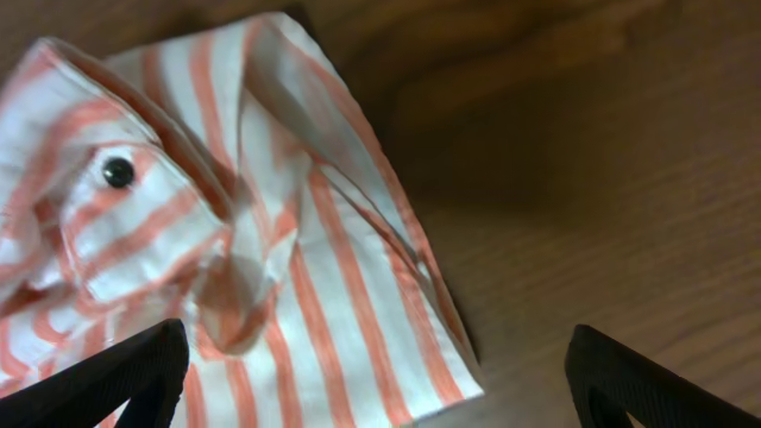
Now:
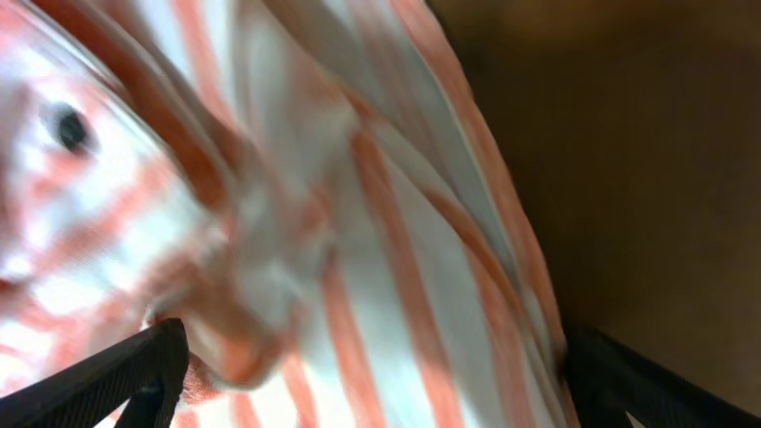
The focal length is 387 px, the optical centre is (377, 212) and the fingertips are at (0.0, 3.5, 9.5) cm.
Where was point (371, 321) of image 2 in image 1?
[321, 290]
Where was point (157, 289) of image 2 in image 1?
[178, 279]
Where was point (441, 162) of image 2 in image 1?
[366, 190]
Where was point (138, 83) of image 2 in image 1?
[169, 141]
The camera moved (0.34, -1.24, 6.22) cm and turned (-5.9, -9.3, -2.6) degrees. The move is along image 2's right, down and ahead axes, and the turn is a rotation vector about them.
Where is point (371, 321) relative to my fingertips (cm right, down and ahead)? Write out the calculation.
Same point in image 1: (321, 290)
Lens distortion: small
Corrected for the turn = (321, 290) rotated by (5.9, 9.3, 2.6) degrees = (382, 247)
Disparity in y = 247 − 321 = -74 px
Pixels from centre = 247 − 212 = 35 px
Depth = (focal length × move down − pixels from centre × move ahead) / disparity = (387 × (-1.24) − 35 × 6.22) / (-74) = (-479.88 − 217.7) / (-74) = -697.58 / (-74) = 9.4 cm
Right of the camera = (x − centre x) × depth / focal length = (371 − 377) × 9.4 / 387 = -0.1 cm
Down from the camera = (y − centre y) × depth / focal length = (321 − 212) × 9.4 / 387 = 2.6 cm
Offset = (right, down, depth) − fingertips = (-0.1, 2.6, 9.4) − (0.0, 3.5, 9.5) = (-0.1, -0.9, -0.1) cm
Between the fingers? yes
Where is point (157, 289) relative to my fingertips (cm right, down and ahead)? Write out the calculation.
Same point in image 1: (178, 279)
Lens distortion: small
Corrected for the turn = (178, 279) rotated by (5.9, 9.3, 2.6) degrees = (252, 228)
Disparity in x = 252 − 157 = 95 px
Pixels from centre = 252 − 377 = -125 px
Depth = (focal length × move right − pixels from centre × move ahead) / disparity = (387 × 0.34 − (-125) × 6.22) / 95 = (131.58 − (-777.5)) / 95 = 909.08 / 95 = 9.6 cm
Right of the camera = (x − centre x) × depth / focal length = (157 − 377) × 9.6 / 387 = -5.5 cm
Down from the camera = (y − centre y) × depth / focal length = (289 − 212) × 9.6 / 387 = 1.9 cm
Offset = (right, down, depth) − fingertips = (-5.5, 1.9, 9.6) − (0.0, 3.5, 9.5) = (-5.5, -1.6, 0.1) cm
Between the fingers? no
